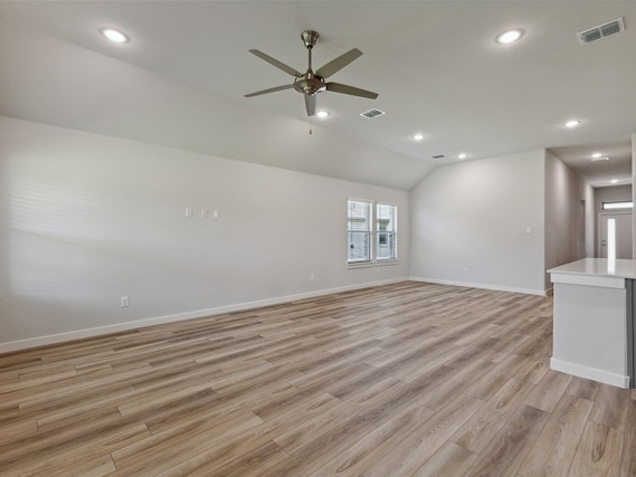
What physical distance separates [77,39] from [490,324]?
18.7 feet

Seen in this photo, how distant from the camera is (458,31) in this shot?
8.75ft

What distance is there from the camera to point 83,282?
12.7 ft

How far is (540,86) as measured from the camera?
11.9 ft

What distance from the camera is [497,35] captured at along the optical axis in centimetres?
270

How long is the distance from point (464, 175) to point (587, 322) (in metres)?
5.43

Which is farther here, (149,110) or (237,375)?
(149,110)

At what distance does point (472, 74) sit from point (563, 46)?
794 millimetres

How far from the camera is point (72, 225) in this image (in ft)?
12.5

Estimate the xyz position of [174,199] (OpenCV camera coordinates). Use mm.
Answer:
(-2064, -567, 4572)

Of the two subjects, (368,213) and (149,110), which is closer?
(149,110)

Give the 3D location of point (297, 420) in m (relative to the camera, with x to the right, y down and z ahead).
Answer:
(-0.13, 1.24, 2.13)

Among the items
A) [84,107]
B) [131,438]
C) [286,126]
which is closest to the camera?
[131,438]

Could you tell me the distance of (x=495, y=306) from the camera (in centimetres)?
537

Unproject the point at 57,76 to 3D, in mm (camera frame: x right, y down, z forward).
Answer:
(-2651, -1653, 3246)

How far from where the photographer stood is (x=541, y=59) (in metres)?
3.06

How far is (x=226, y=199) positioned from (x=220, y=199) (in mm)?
96

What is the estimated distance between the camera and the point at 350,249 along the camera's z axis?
722 centimetres

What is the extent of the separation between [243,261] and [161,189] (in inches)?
65.6

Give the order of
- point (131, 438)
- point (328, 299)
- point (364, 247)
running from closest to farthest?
1. point (131, 438)
2. point (328, 299)
3. point (364, 247)

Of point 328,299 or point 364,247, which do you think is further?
point 364,247

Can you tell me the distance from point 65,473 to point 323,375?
1777mm

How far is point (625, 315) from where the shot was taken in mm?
2529
